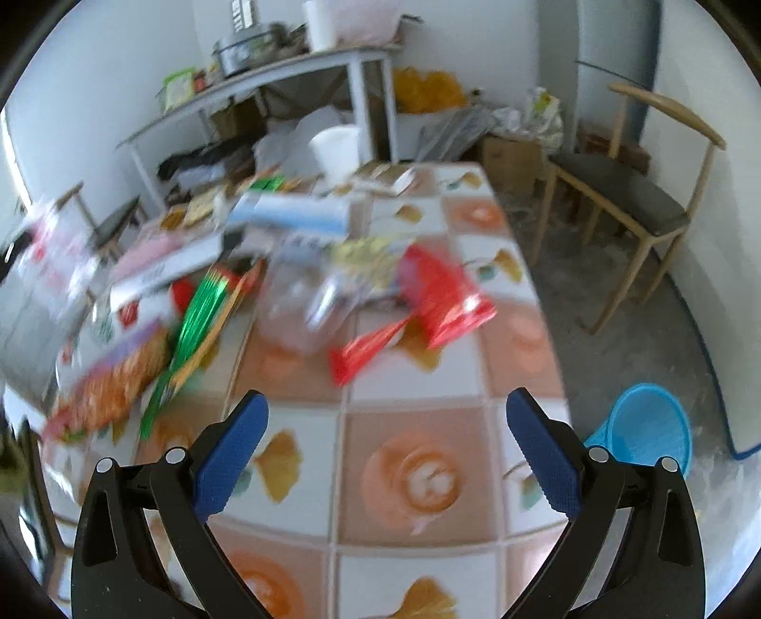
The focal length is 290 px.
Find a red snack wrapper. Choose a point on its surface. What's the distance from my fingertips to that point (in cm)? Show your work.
Where the fingertips would meet: pixel (391, 393), depth ≈ 12.9 cm
Red snack wrapper: pixel (450, 306), depth ≈ 21.3 cm
Ahead = object depth - fingertip depth = 21.3 - 12.9 = 8.4 cm
Right of the fingertips ≈ 4.5 cm
Down from the fingertips ≈ -4.2 cm
Distance = √(ahead² + right² + down²) = √(8.4² + 4.5² + (-4.2)²) = 10.4 cm
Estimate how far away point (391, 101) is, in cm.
103.9
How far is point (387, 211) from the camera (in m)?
0.353
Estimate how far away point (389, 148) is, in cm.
141.9
